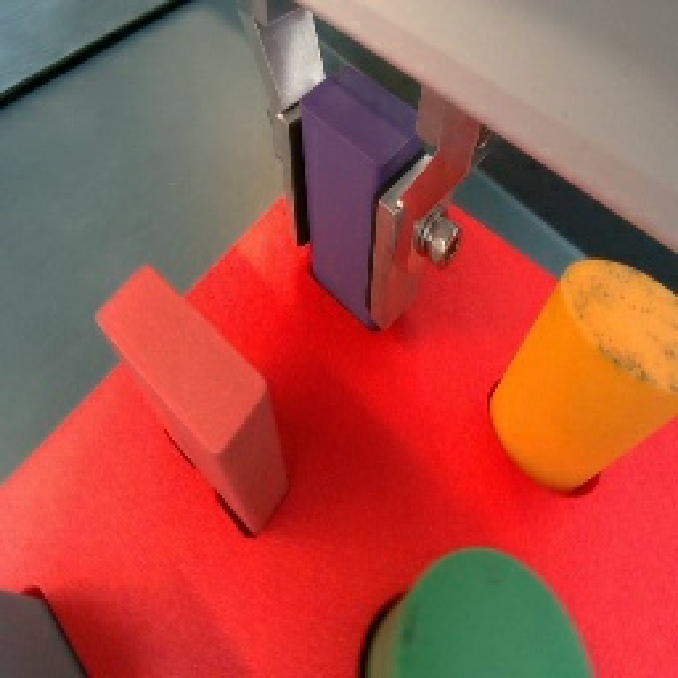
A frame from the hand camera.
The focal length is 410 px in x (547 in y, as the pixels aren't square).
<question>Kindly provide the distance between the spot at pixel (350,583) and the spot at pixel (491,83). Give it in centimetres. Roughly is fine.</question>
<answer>10 centimetres or so.</answer>
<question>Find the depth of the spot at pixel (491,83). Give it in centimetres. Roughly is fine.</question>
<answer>7 centimetres.</answer>
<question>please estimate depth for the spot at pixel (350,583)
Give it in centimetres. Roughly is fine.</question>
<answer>Somewhere near 11 centimetres.</answer>
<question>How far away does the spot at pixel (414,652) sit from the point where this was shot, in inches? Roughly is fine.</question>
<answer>It's roughly 3 inches from the lens.</answer>
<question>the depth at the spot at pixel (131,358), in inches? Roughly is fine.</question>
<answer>It's roughly 3 inches from the lens.</answer>
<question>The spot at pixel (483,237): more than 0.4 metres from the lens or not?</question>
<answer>No.</answer>
